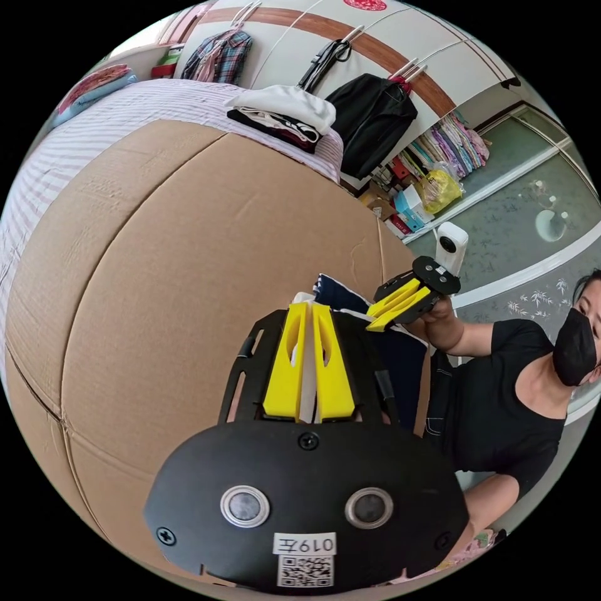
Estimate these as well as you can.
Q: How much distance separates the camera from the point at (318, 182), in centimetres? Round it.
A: approx. 48 cm
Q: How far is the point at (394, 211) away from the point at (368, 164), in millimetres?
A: approx. 834 mm
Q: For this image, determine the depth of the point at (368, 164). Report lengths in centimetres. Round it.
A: approx. 137 cm
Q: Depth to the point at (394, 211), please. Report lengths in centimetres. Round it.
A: approx. 197 cm
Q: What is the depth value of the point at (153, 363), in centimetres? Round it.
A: approx. 18 cm
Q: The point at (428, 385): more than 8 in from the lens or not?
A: yes
